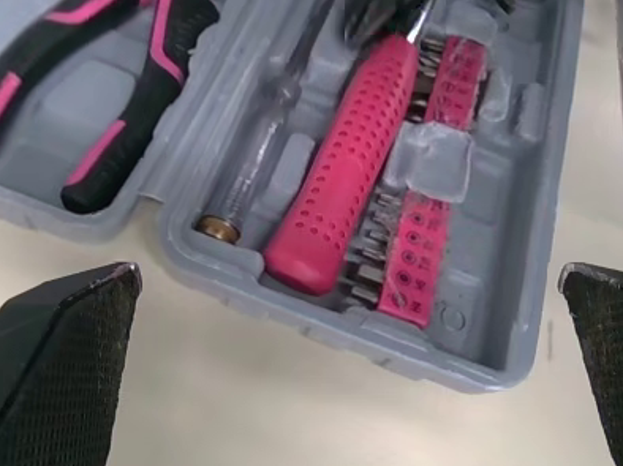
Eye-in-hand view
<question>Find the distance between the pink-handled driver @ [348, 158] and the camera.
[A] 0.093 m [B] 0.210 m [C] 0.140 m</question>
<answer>[B] 0.210 m</answer>
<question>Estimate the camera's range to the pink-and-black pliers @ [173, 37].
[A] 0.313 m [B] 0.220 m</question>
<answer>[B] 0.220 m</answer>
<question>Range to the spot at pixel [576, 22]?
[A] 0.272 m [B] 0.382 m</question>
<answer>[A] 0.272 m</answer>
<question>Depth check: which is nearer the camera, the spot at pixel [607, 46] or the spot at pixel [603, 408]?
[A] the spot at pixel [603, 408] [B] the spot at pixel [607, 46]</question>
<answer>[A] the spot at pixel [603, 408]</answer>
